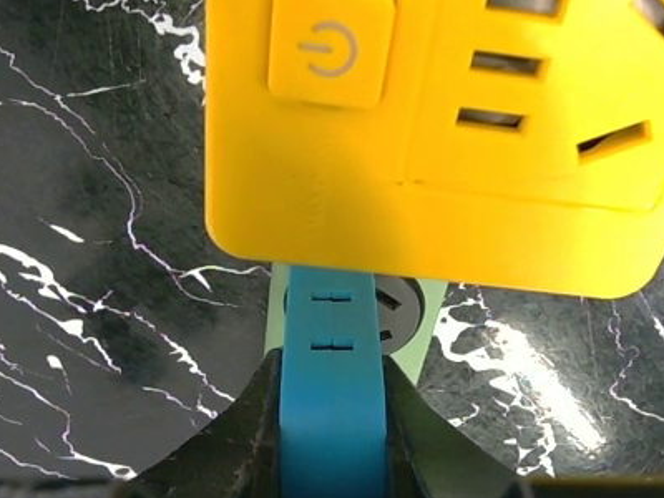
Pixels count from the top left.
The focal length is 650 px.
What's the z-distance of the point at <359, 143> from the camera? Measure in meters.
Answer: 0.073 meters.
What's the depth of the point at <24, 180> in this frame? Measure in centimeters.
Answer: 18.7 centimeters.
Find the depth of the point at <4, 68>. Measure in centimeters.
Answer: 16.8 centimeters.
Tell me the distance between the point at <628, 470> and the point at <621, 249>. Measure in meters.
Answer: 0.211 meters.
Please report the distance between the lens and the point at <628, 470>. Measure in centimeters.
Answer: 25.4 centimeters.
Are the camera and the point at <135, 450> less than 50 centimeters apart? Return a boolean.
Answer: True
